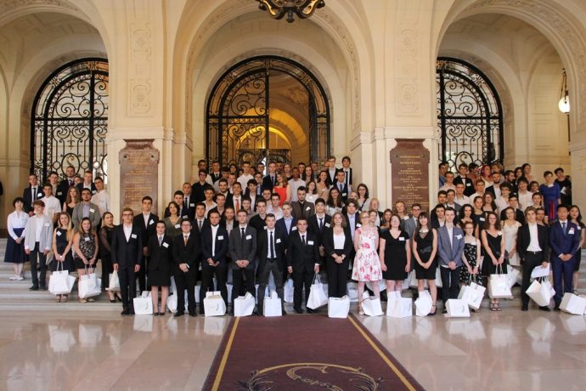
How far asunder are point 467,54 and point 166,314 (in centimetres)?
1054

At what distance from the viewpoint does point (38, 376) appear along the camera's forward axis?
175 inches

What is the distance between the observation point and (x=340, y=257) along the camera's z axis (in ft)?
23.6

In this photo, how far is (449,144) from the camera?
13.8 meters

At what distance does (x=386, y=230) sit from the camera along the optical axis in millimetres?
7406

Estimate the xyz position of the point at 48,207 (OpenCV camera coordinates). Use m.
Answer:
(-4.19, 0.21, 8.83)

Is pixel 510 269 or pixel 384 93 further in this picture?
pixel 384 93

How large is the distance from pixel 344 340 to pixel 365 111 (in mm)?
5592

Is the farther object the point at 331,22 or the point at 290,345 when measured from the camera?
the point at 331,22

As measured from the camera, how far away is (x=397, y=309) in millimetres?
6992

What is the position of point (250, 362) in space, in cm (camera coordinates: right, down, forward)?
(-40, 157, 482)

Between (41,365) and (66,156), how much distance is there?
9.85 metres

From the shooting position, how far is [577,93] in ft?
34.8

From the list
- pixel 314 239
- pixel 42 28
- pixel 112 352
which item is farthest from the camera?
pixel 42 28

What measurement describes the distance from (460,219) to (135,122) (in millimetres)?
5894

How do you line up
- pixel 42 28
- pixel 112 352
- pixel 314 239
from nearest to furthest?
pixel 112 352 < pixel 314 239 < pixel 42 28

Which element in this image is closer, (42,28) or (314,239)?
(314,239)

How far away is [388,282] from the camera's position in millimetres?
7371

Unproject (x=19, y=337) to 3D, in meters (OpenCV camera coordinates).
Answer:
(-3.11, 1.60, 5.83)

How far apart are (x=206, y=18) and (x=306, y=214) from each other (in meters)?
4.71

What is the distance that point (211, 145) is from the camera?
13.6 meters

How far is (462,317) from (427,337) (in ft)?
4.32

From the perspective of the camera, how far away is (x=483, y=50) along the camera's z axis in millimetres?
13453
